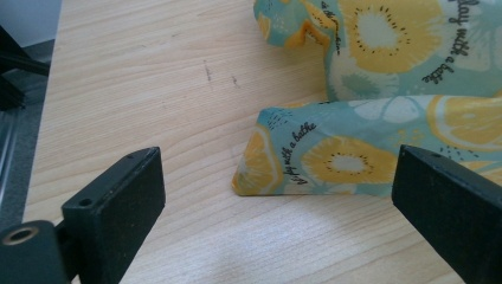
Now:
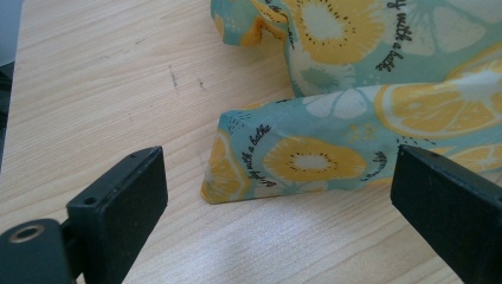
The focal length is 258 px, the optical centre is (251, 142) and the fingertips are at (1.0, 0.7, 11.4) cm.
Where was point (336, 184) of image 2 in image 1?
[365, 188]
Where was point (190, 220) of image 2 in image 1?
[218, 209]
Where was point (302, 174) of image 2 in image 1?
[335, 175]
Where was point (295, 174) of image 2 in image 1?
[328, 174]
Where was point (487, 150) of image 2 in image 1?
out of view
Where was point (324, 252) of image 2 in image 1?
[349, 253]
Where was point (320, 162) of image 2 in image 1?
[356, 165]
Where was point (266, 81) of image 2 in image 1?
[299, 84]
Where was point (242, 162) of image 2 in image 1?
[280, 157]
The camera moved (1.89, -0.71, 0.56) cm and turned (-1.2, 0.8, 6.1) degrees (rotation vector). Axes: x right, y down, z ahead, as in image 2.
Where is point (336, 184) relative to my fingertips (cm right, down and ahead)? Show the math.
In image 1: (365, 188)
Lens distortion: small
Corrected for the turn = (365, 188) rotated by (1.2, -0.8, -6.1) degrees = (364, 170)
Disparity in x = 364 - 336 = 28 px
Pixels from centre = 364 - 251 = 113 px
Depth = (focal length * move right - pixels from centre * move ahead) / disparity = (258 * 1.89 - 113 * 0.56) / 28 = (487.62 - 63.28) / 28 = 424.34 / 28 = 15.2 cm
Right of the camera = (x - centre x) * depth / focal length = (336 - 251) * 15.2 / 258 = 5.0 cm
Down from the camera = (y - centre y) * depth / focal length = (184 - 142) * 15.2 / 258 = 2.5 cm
Offset = (right, down, depth) - fingertips = (5.0, 2.5, 15.2) - (1.0, 0.7, 11.4) = (4.0, 1.8, 3.8) cm
Is that point where the fingertips would close? no
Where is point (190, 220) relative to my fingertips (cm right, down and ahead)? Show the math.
In image 1: (218, 209)
Lens distortion: small
Corrected for the turn = (218, 209) rotated by (1.2, -0.8, -6.1) degrees = (222, 207)
Disparity in x = 222 - 190 = 32 px
Pixels from centre = 222 - 251 = -29 px
Depth = (focal length * move right - pixels from centre * move ahead) / disparity = (258 * 1.89 - (-29) * 0.56) / 32 = (487.62 - (-16.24)) / 32 = 503.86 / 32 = 15.7 cm
Right of the camera = (x - centre x) * depth / focal length = (190 - 251) * 15.7 / 258 = -3.7 cm
Down from the camera = (y - centre y) * depth / focal length = (220 - 142) * 15.7 / 258 = 4.7 cm
Offset = (right, down, depth) - fingertips = (-3.7, 4.7, 15.7) - (1.0, 0.7, 11.4) = (-4.7, 4.0, 4.3) cm
Is that point where the fingertips would close? no
